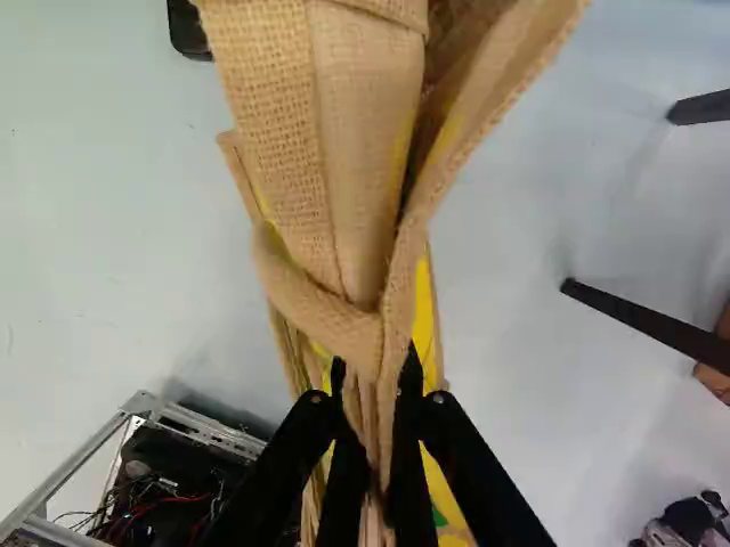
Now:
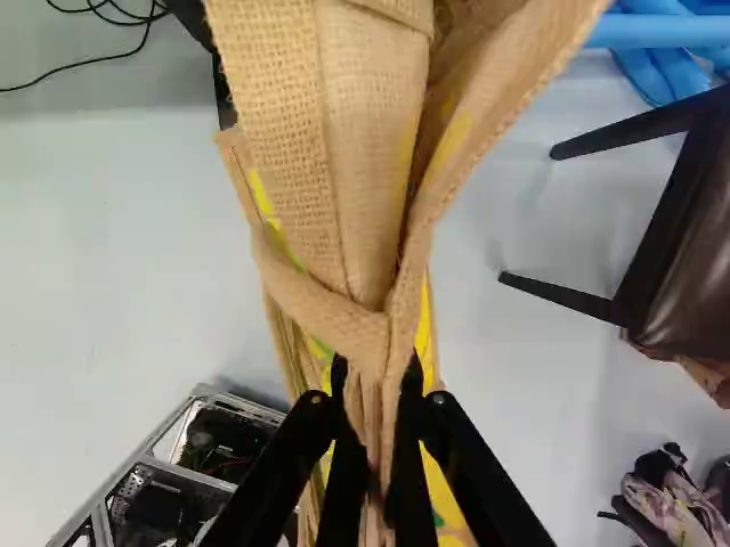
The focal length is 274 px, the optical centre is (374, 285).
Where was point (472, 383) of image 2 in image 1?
[500, 415]
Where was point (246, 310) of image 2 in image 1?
[208, 299]
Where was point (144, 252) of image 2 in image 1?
[63, 205]
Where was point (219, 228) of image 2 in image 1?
[168, 178]
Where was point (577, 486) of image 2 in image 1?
[597, 529]
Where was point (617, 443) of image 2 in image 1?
[653, 489]
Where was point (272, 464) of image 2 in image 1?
on the gripper
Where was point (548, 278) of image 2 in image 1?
[625, 292]
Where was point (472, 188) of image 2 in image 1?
[549, 152]
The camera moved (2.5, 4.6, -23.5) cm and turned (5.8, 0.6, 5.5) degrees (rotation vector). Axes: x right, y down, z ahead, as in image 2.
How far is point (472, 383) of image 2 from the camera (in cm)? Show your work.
In image 1: (500, 415)
Lens distortion: small
Without the rotation = (500, 415) rotated by (-5.8, -0.6, -5.5) degrees = (517, 436)
Parallax in y = 436 - 383 = 53 px
Pixels from centre = 436 - 285 = 151 px
Depth = (focal length * move down - pixels from centre * move ahead) / parallax = (274 * 4.6 - 151 * (-23.5)) / 53 = (1260.4 - (-3548.5)) / 53 = 4808.9 / 53 = 90.7 cm
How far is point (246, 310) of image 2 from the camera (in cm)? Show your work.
In image 1: (208, 299)
Lens distortion: small
Without the rotation = (208, 299) rotated by (-5.8, -0.6, -5.5) degrees = (205, 344)
Parallax in x = 205 - 246 = -41 px
Pixels from centre = 205 - 374 = -169 px
Depth = (focal length * move right - pixels from centre * move ahead) / parallax = (274 * 2.5 - (-169) * (-23.5)) / (-41) = (685 - 3971.5) / (-41) = -3286.5 / (-41) = 80.2 cm
